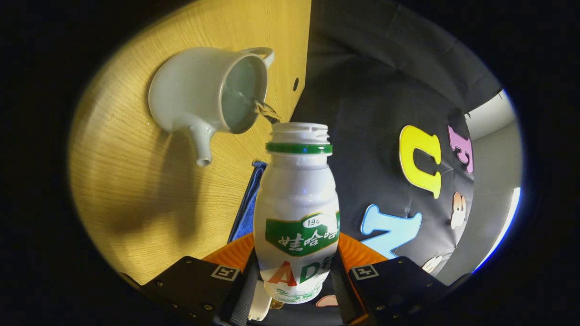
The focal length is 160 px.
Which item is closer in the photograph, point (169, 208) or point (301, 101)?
point (169, 208)

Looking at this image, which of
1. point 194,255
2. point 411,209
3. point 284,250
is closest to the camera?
point 284,250

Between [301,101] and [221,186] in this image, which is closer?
[221,186]

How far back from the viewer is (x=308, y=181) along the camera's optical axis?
0.073 m

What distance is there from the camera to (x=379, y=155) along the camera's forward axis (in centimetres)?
47.3

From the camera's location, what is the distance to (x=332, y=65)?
47.2 cm

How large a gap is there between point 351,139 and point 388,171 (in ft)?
0.617

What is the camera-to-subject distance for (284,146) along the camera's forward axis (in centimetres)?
7.4

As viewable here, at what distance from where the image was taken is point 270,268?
77mm

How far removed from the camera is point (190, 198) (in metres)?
0.169

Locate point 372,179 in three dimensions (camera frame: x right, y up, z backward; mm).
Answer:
(277, -61, -453)

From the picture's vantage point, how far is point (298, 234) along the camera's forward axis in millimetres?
68

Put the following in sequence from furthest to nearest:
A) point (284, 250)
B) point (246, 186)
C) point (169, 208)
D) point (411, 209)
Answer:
point (411, 209) > point (246, 186) > point (169, 208) > point (284, 250)

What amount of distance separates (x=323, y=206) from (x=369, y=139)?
0.513m

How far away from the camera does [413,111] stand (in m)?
0.471

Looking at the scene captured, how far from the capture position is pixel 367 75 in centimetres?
46.3

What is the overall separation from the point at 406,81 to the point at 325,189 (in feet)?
2.520

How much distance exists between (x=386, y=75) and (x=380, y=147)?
373mm

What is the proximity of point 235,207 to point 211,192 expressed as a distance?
0.385 ft

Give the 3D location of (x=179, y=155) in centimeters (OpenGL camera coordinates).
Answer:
(-12.3, 1.1, -13.7)

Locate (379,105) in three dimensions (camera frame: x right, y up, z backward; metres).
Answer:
(0.353, 0.262, -0.492)

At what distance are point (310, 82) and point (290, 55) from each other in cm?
19.9

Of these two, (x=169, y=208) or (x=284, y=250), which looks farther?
(x=169, y=208)
